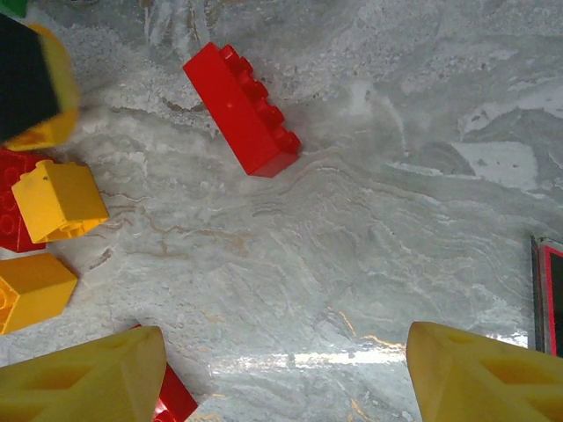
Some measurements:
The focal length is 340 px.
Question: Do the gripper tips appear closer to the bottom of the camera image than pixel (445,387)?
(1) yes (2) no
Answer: 2

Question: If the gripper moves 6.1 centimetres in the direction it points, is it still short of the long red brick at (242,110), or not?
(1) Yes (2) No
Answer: 1

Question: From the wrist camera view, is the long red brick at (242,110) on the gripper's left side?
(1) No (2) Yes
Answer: 2

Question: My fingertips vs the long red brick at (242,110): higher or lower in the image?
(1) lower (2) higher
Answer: 1

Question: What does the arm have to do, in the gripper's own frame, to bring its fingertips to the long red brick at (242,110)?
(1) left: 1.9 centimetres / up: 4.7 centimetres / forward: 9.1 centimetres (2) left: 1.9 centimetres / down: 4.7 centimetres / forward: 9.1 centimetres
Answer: 1

